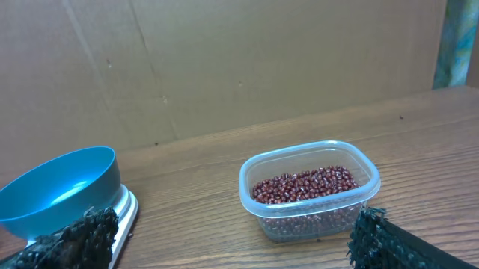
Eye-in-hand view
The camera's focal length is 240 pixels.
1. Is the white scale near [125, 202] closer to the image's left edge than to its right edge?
yes
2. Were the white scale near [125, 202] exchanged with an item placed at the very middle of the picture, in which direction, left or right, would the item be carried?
left
